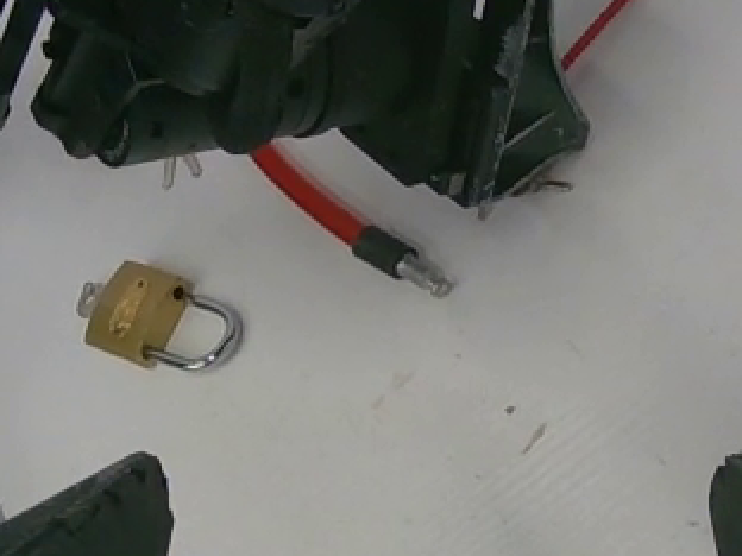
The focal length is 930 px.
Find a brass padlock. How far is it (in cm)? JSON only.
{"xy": [131, 312], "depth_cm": 45.1}
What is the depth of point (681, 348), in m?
0.362
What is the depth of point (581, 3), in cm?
43.9
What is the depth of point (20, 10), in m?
0.234
